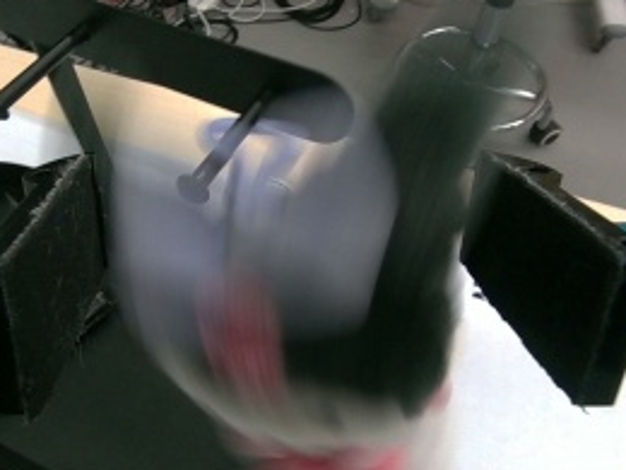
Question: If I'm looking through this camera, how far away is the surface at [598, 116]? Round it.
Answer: 1.30 metres

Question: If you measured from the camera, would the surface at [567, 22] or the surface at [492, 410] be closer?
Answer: The surface at [492, 410]

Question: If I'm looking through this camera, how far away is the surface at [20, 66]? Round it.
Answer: 0.41 metres

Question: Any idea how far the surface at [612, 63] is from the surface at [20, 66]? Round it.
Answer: 1.43 metres

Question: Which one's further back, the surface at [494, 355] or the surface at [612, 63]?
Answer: The surface at [612, 63]

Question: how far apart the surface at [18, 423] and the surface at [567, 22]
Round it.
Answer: 1.61 metres

